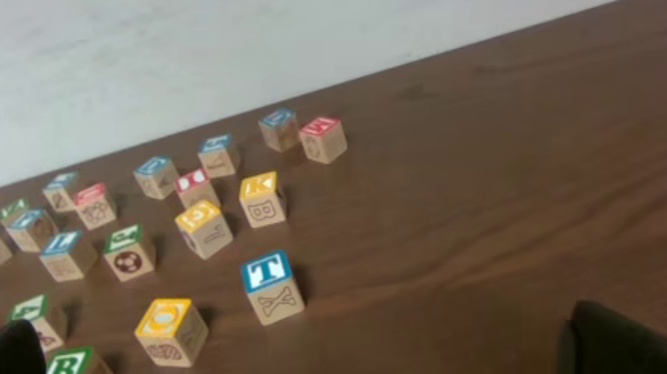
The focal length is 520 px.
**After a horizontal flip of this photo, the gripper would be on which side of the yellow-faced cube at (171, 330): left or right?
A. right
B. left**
B.

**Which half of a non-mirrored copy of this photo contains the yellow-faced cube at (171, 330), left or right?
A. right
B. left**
B.

